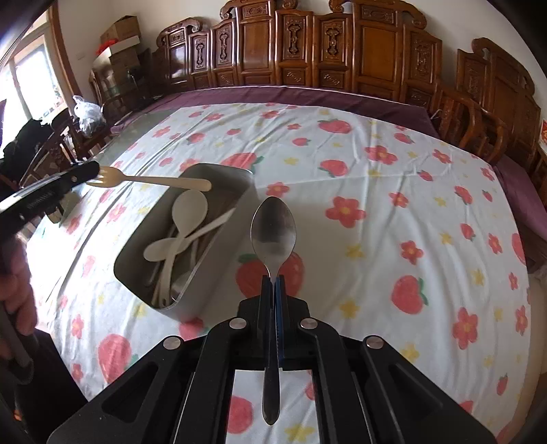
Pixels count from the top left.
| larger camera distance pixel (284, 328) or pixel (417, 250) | pixel (417, 250) |
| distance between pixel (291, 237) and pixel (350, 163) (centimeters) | 28.2 |
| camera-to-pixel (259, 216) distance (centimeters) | 13.5 |
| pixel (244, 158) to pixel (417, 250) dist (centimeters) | 33.5 |
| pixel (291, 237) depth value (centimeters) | 13.4 |
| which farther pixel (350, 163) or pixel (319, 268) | pixel (350, 163) |
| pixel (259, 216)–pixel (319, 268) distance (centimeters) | 13.5 |
